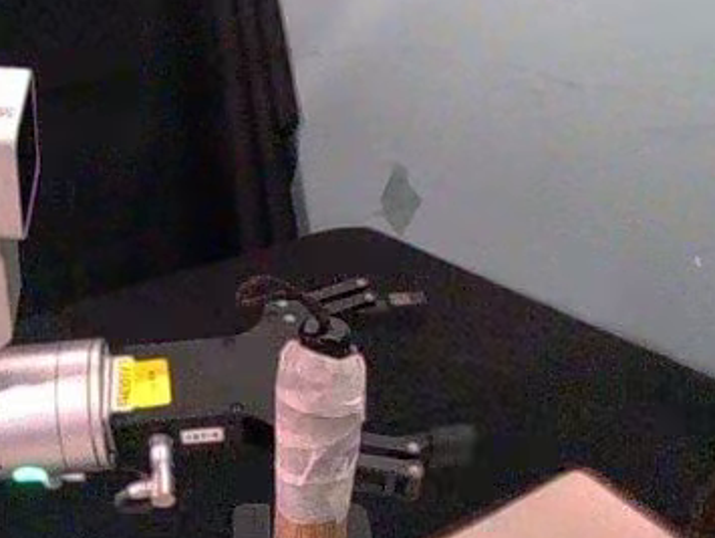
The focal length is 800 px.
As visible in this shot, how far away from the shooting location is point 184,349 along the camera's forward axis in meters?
0.35

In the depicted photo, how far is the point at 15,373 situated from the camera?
30.9cm

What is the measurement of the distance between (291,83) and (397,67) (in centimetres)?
20.8

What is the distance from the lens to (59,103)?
83.9 centimetres

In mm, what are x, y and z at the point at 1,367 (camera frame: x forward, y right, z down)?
(310, -146, 41)

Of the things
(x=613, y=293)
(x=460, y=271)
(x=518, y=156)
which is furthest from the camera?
(x=460, y=271)

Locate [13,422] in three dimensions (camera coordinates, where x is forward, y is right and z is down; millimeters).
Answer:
(303, -137, 61)

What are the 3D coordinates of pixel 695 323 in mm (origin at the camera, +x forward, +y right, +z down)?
(566, 228, 37)

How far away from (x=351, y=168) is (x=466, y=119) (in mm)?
208

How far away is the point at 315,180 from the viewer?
3.146ft

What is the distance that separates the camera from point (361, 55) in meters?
0.80

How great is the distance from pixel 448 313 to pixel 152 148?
43.5 cm

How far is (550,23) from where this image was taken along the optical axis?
594 millimetres

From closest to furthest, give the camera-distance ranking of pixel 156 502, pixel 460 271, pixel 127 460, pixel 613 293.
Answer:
pixel 156 502
pixel 127 460
pixel 613 293
pixel 460 271

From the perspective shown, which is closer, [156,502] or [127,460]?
[156,502]

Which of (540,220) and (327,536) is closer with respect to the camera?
(327,536)

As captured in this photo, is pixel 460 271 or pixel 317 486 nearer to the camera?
pixel 317 486

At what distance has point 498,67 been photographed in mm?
651

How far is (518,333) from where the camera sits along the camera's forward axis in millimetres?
632

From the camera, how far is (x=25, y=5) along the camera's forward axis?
2.600 ft

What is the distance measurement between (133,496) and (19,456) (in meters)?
0.05

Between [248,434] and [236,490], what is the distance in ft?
0.53

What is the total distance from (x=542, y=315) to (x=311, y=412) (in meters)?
0.56
